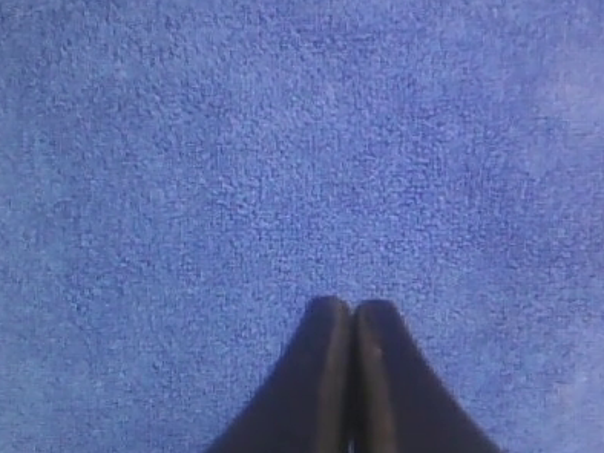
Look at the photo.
what depth is the spot at pixel 146,260 at Answer: 17.1 centimeters
How far is the spot at pixel 177,305 away from the spot at pixel 146,260? Answer: 1.2 centimeters
Work out whether the spot at pixel 121,270 or the spot at pixel 480,129 is the more distant one. Answer: the spot at pixel 121,270
